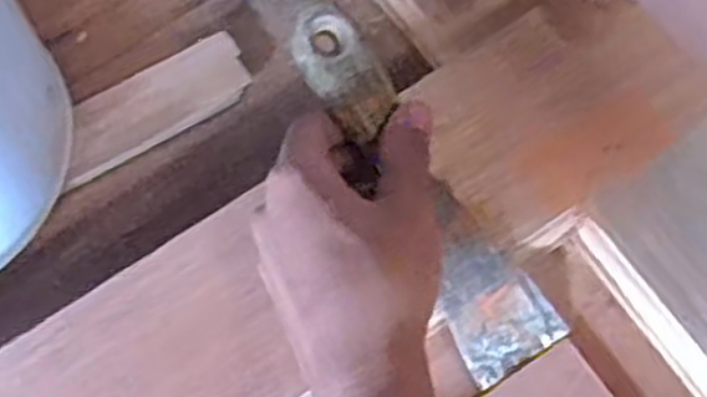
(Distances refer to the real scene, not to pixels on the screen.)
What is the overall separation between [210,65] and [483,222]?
0.169m

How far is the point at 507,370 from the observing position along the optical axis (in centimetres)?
42.2

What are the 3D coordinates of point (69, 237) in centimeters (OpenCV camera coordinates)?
(-14.4, 2.0, 47.6)

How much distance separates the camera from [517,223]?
1.433ft

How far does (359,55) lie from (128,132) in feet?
0.467

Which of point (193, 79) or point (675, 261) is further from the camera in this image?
point (193, 79)

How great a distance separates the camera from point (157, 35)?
0.513 metres

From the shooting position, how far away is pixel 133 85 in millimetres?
488

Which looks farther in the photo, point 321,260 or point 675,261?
point 675,261

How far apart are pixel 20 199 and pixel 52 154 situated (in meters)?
0.033

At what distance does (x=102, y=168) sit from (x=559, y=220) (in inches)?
9.00

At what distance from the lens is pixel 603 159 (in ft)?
1.447

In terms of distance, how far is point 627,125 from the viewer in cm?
44.7

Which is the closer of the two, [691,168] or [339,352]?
[339,352]

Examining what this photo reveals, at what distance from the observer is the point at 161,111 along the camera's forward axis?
48.9 cm

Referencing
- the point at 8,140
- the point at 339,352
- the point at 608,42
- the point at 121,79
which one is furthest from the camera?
the point at 121,79

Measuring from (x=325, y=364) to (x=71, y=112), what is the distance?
220mm

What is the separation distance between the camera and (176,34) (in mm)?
512

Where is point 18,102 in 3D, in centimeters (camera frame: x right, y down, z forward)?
(-14.7, -4.2, 41.1)

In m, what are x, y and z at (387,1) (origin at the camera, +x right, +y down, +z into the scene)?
(0.019, -0.108, 0.519)

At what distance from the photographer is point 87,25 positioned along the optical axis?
1.675 feet

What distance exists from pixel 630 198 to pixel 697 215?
31mm

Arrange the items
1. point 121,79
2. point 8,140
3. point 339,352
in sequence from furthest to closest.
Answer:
1. point 121,79
2. point 8,140
3. point 339,352
